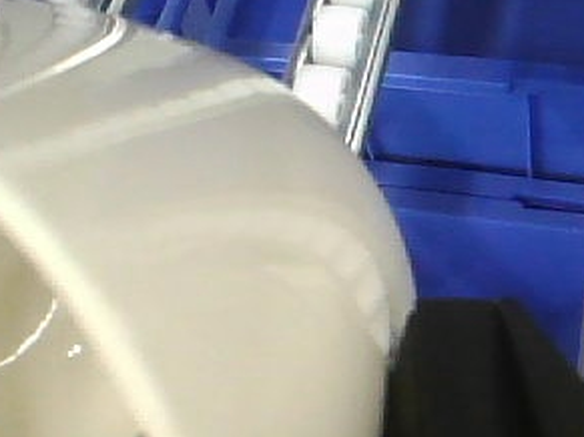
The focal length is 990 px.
Input: How far off is the surface at column 9, row 117 from whoever took this picture? Report lengths in cm.
Output: 7.4 cm
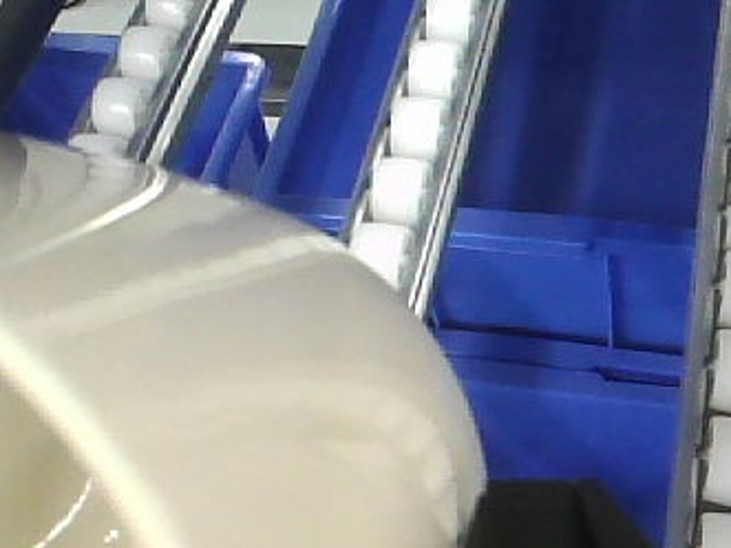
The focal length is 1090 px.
Input: How far off is the surface at column 365, row 352 from whoever took this picture? Report lengths in cm.
Output: 10.4 cm
